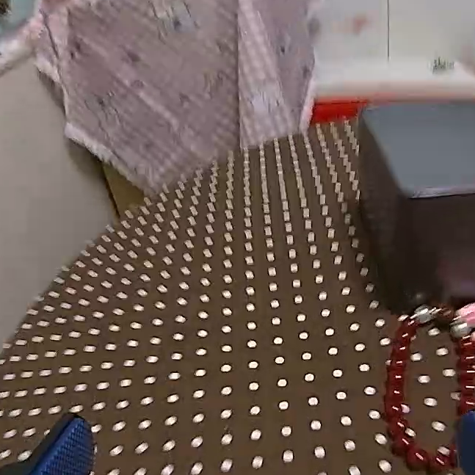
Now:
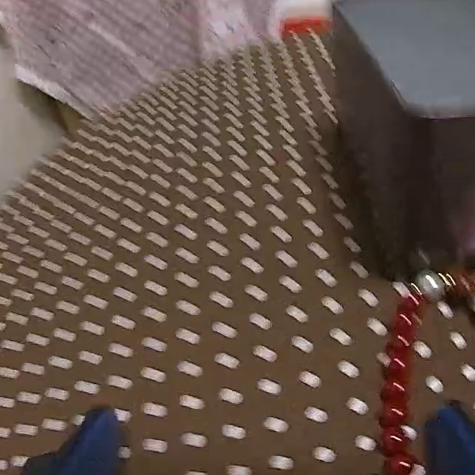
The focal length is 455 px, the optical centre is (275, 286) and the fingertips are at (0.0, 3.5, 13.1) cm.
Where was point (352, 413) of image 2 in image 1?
[364, 397]
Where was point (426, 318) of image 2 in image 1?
[419, 336]
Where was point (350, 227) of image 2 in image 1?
[366, 275]
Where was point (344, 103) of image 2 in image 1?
[365, 182]
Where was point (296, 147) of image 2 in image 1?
[324, 216]
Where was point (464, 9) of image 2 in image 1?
[459, 111]
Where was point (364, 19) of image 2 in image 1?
[382, 122]
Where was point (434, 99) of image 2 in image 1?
[425, 183]
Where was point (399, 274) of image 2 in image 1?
[402, 309]
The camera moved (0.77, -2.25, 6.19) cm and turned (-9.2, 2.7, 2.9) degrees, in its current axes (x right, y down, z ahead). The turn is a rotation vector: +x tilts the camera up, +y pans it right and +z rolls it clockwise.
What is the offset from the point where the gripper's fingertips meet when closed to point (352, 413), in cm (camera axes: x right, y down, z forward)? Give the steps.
Same point in image 1: (364, 397)
Lens distortion: small
With the camera's turn undone = (364, 397) rotated by (9.2, -2.7, -2.9) degrees = (343, 317)
Parallax in y = 317 - 413 = -96 px
Pixels from centre = 317 - 286 = 31 px
Depth = (focal length * move down - pixels from centre * move ahead) / parallax = (455 * (-2.25) - 31 * 6.19) / (-96) = (-1023.75 - 191.89) / (-96) = -1215.64 / (-96) = 12.7 cm
Right of the camera = (x - centre x) * depth / focal length = (352 - 275) * 12.7 / 455 = 2.1 cm
Down from the camera = (y - centre y) * depth / focal length = (413 - 286) * 12.7 / 455 = 3.5 cm
Offset = (right, down, depth) - fingertips = (2.1, 3.5, 12.7) - (0.0, 3.5, 13.1) = (2.1, 0.0, -0.4) cm
Between the fingers? maybe
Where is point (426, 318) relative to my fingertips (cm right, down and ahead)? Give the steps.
Same point in image 1: (419, 336)
Lens distortion: small
With the camera's turn undone = (419, 336) rotated by (9.2, -2.7, -2.9) degrees = (396, 256)
Parallax in y = 256 - 318 = -62 px
Pixels from centre = 256 - 286 = -30 px
Depth = (focal length * move down - pixels from centre * move ahead) / parallax = (455 * (-2.25) - (-30) * 6.19) / (-62) = (-1023.75 - (-185.7)) / (-62) = -838.05 / (-62) = 13.5 cm
Right of the camera = (x - centre x) * depth / focal length = (426 - 275) * 13.5 / 455 = 4.5 cm
Down from the camera = (y - centre y) * depth / focal length = (318 - 286) * 13.5 / 455 = 0.9 cm
Offset = (right, down, depth) - fingertips = (4.5, 0.9, 13.5) - (0.0, 3.5, 13.1) = (4.5, -2.6, 0.4) cm
Between the fingers? no
